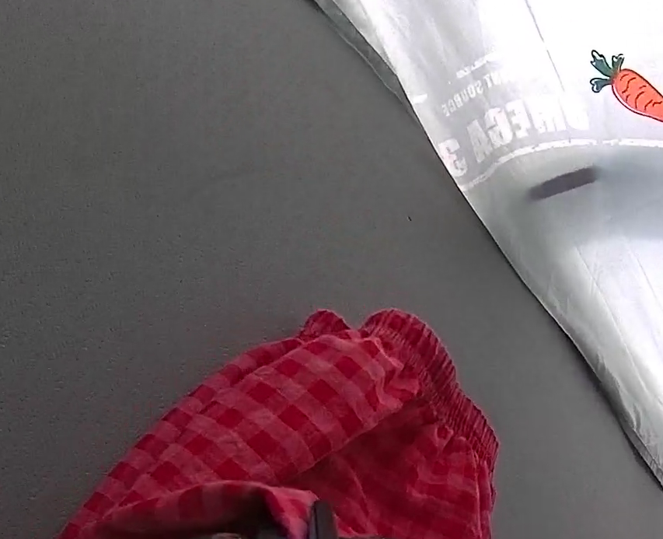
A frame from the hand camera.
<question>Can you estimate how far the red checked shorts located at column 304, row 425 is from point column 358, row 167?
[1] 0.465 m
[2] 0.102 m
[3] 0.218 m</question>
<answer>[3]</answer>
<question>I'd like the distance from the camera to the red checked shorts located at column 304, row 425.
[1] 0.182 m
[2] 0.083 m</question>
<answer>[1]</answer>
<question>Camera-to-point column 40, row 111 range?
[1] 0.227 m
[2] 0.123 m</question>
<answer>[1]</answer>
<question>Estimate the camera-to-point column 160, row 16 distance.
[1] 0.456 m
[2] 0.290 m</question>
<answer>[2]</answer>
